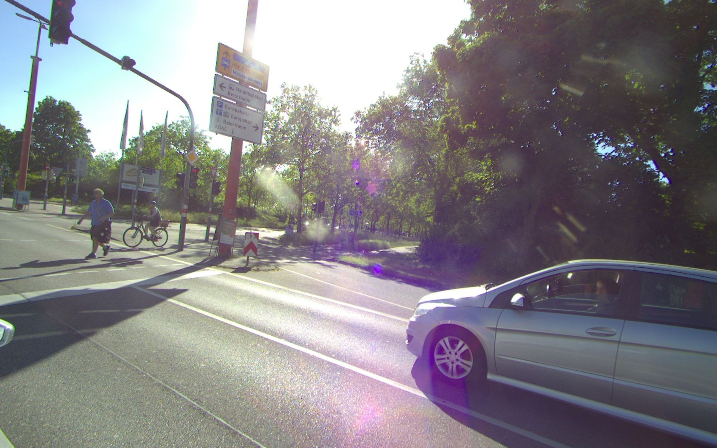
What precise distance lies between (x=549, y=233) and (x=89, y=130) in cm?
6812

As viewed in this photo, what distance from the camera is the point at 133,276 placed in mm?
7911

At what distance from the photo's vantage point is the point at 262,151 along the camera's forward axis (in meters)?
37.1

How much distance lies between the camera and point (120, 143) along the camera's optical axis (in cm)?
3287

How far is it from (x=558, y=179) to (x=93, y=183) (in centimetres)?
7018

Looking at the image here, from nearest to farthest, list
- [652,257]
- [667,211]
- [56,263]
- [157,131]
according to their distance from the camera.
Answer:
[56,263] < [652,257] < [667,211] < [157,131]

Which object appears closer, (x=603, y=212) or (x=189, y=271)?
(x=189, y=271)

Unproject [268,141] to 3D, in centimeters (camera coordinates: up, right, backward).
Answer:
(813, -839, -3370)

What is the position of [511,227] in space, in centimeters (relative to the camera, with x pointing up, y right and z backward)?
(27, 691, -1690)

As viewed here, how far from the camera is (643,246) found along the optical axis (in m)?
13.1

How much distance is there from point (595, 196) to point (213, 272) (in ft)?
47.3

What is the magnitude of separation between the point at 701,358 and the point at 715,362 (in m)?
0.09

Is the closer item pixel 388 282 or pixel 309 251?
pixel 388 282

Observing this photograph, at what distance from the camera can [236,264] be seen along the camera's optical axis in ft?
40.2

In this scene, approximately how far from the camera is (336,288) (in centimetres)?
1001

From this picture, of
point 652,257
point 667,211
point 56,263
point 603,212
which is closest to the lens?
point 56,263

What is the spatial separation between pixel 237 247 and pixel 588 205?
53.1 ft

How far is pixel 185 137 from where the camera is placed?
3884 cm

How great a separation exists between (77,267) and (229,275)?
324cm

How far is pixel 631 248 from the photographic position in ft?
40.0

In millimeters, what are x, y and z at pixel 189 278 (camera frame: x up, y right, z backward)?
(-991, -3922, -8477)

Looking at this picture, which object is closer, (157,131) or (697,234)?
(697,234)

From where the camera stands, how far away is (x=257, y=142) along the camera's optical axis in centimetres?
1366
